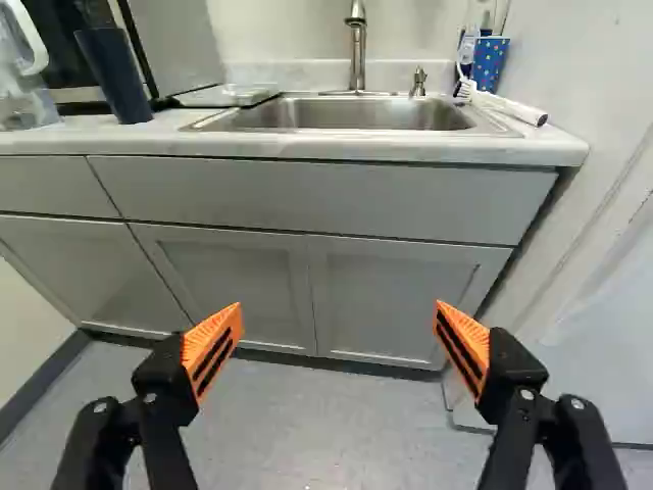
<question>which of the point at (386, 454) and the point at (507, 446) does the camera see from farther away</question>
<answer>The point at (386, 454) is further away.</answer>
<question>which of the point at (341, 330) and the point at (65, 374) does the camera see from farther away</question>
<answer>The point at (65, 374) is further away.</answer>
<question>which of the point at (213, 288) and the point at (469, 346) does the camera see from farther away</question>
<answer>The point at (213, 288) is further away.</answer>
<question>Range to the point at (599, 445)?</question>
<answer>Maybe 83 millimetres.</answer>
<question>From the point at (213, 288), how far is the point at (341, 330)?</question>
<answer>~414 millimetres</answer>
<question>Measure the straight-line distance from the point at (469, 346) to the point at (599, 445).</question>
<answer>Approximately 56 millimetres.</answer>
